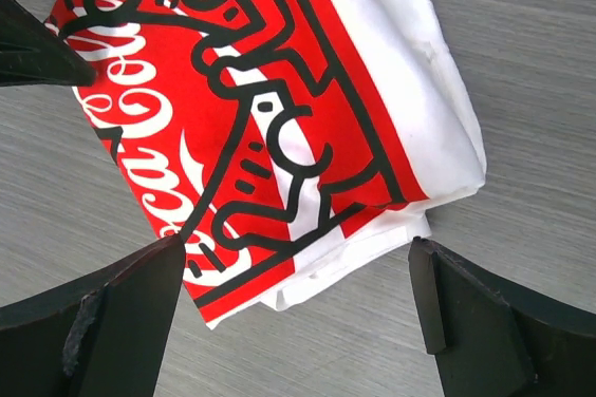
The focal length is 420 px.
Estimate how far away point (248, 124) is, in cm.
24.7
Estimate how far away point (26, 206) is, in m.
0.35
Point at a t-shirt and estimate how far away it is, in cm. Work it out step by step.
Location: (278, 108)
Endpoints: (119, 169), (432, 5)
Size in the image = √((432 - 119)² + (169 - 5)²) = 353 px
Real size ≈ 21.6 cm
Distance from the camera = focal length × real size / size in the image = 420 × 21.6 / 353 = 25.7 cm
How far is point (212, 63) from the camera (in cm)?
24.8
